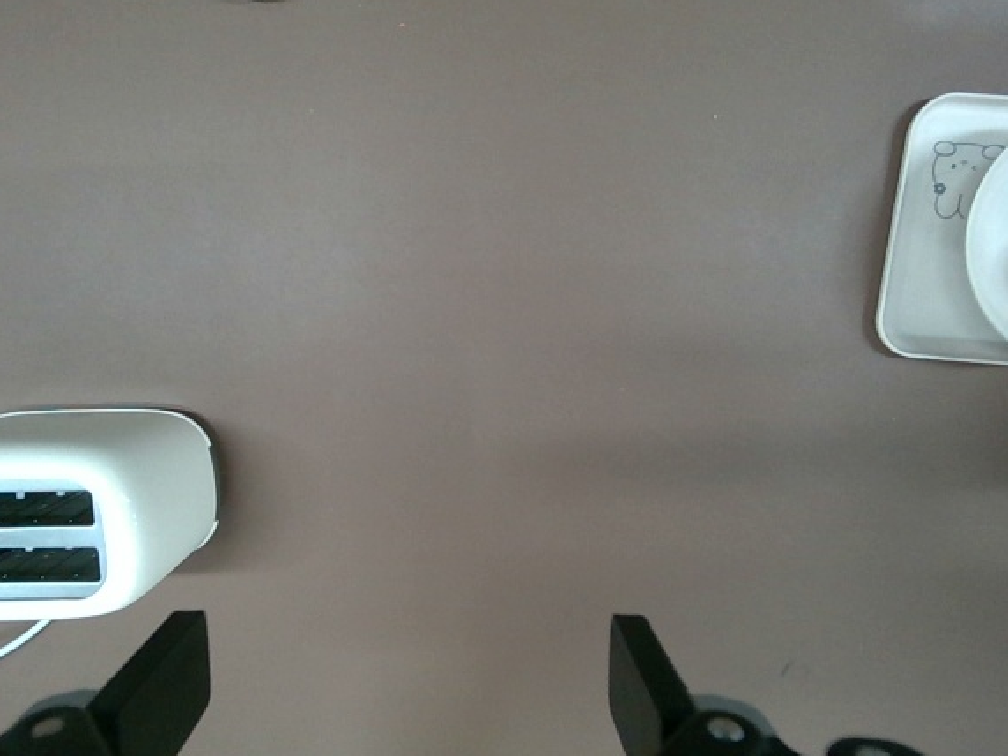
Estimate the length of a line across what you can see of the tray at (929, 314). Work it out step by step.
Real span ≈ 22.1 cm
Edges: (942, 96), (942, 358)
Apparent span = 358 - 96 = 262 px
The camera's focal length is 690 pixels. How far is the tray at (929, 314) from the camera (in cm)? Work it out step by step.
Distance = focal length · real span / apparent span = 690 · 22.1 / 262 = 58.2 cm
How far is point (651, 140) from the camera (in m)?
0.579
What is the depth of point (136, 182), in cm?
59.3
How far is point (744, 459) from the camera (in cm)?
61.8
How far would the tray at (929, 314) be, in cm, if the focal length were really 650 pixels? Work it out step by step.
Distance = focal length · real span / apparent span = 650 · 22.1 / 262 = 54.8 cm
